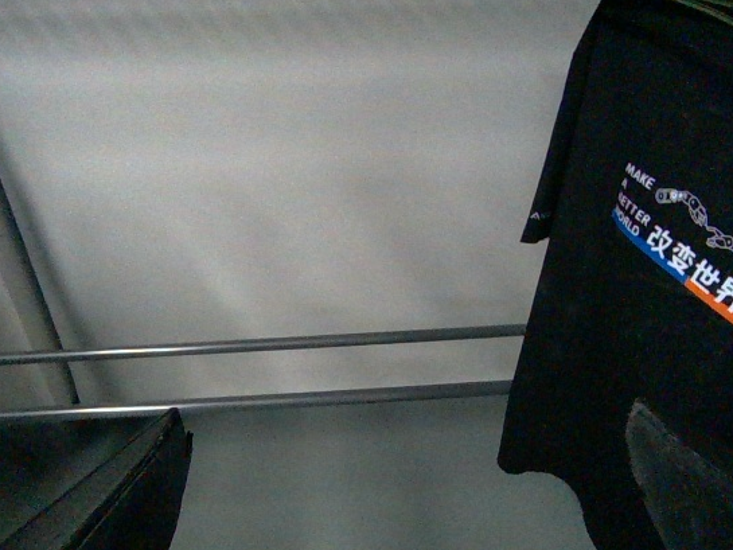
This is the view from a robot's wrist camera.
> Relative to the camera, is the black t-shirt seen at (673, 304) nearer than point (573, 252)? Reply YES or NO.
YES
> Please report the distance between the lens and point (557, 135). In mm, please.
That's 718 millimetres.
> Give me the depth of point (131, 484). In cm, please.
Roughly 7.7 centimetres from the viewpoint.
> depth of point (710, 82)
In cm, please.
54.3 centimetres from the camera.
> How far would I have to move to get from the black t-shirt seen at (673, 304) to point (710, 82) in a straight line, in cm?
Roughly 24.3 centimetres in a straight line.
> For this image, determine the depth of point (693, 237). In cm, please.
59.3 centimetres or so.
